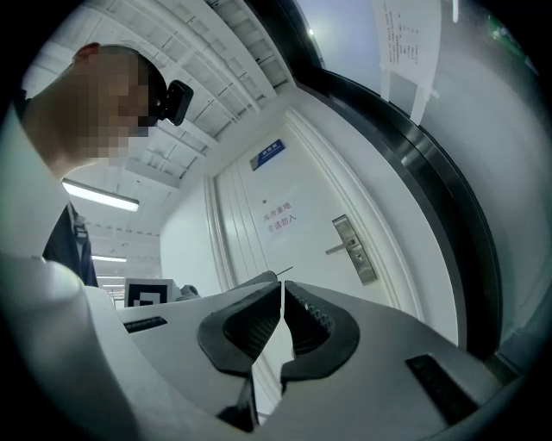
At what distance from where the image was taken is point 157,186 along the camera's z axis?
4.461 ft

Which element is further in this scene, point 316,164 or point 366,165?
point 316,164

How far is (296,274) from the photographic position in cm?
62.6

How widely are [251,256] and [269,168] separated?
58.7 cm

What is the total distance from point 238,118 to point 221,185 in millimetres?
804

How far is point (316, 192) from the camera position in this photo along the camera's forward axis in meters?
0.665

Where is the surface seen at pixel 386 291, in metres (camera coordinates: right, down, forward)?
(0.460, 0.306, 0.408)

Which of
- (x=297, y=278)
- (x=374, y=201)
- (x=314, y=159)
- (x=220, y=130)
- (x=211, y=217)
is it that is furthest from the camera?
(x=220, y=130)

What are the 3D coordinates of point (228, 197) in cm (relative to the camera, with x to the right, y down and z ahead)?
(-38.7, -16.7, 98.5)

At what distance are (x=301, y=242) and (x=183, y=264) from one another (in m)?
1.183

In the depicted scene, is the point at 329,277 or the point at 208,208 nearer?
the point at 329,277

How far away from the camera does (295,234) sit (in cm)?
67.3

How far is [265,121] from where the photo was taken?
3.140ft

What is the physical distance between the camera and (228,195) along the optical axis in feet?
3.252

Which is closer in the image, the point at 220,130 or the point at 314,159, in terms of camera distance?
the point at 314,159

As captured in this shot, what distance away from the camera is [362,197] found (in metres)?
0.506

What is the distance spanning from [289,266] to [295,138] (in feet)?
2.668

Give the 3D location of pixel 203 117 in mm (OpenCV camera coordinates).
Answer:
(-775, -1074, 1065)

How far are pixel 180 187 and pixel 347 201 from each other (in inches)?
73.39

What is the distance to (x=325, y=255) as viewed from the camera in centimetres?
58.0

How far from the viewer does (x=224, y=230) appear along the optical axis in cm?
92.9

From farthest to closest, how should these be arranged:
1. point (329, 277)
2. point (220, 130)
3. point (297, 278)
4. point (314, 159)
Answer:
point (220, 130) > point (314, 159) > point (297, 278) > point (329, 277)

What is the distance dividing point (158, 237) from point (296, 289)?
7.978ft
